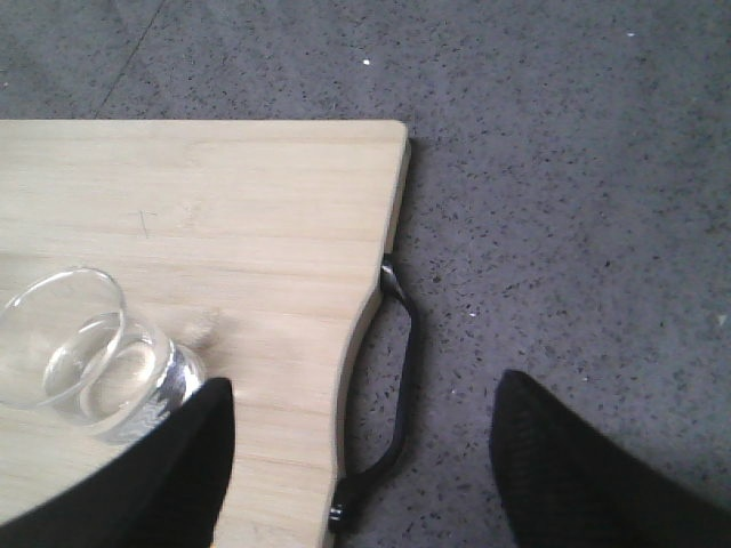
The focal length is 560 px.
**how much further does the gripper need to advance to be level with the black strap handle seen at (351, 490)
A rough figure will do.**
6 cm.

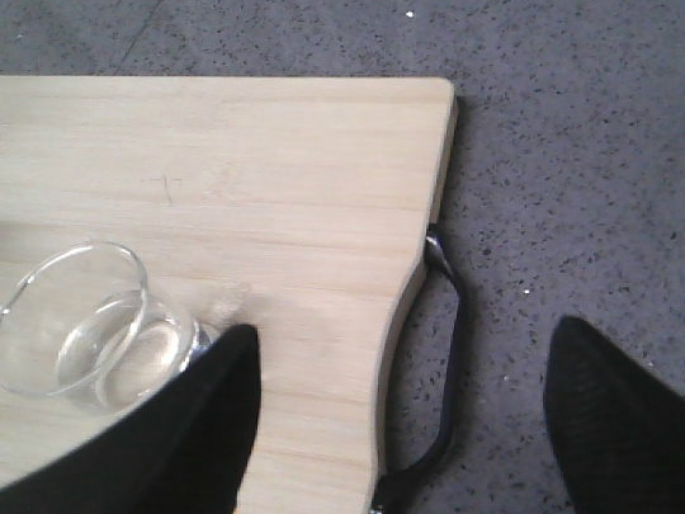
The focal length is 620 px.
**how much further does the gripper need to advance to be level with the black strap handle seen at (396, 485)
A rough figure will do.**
6 cm.

